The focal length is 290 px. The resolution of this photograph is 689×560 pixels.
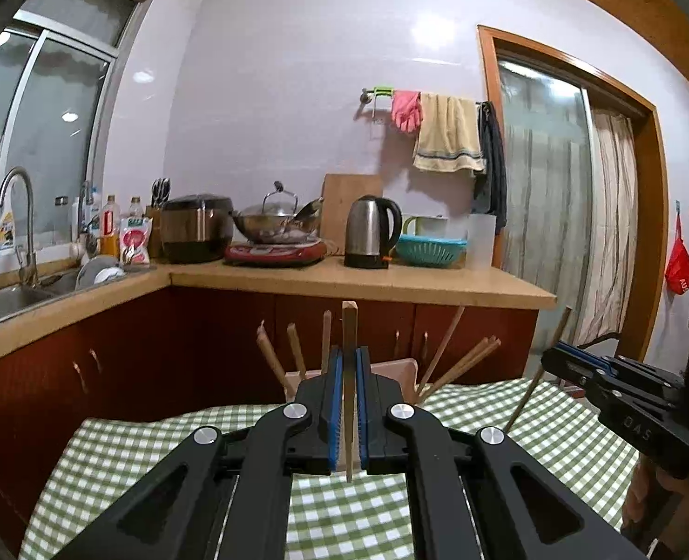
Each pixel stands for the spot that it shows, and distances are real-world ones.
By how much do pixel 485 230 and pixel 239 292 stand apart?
2.806ft

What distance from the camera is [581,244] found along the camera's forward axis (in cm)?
133.2

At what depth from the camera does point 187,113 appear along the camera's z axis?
48.40 inches

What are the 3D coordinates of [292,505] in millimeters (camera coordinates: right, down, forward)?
(-68, 285, 276)

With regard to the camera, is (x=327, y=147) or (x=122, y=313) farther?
(x=327, y=147)

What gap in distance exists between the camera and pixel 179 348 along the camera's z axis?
32.10 inches

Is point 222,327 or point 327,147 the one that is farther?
point 327,147

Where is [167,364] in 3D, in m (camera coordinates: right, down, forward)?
(-0.553, 0.259, 0.746)

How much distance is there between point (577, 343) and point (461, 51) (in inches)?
70.39

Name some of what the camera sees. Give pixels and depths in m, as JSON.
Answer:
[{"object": "curtained door", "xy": [564, 208], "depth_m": 1.319}, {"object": "pale pink holder", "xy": [401, 369], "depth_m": 0.396}, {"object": "square-topped wooden chopstick", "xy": [348, 329], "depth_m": 0.110}, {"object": "kettle", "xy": [372, 231], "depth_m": 0.885}, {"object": "L-shaped counter", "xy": [396, 282], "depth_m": 0.728}, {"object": "red cooker", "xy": [275, 252], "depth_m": 0.855}]

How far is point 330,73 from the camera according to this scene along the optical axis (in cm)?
111.6

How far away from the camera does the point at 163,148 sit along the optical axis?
4.166 ft

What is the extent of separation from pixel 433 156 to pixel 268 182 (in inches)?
29.39

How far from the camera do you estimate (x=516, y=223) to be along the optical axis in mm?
1390

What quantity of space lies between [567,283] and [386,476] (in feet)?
5.66

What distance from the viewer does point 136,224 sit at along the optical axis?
89.0 cm

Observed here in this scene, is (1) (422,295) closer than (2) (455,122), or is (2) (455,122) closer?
(1) (422,295)

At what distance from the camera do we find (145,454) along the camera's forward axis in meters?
0.30
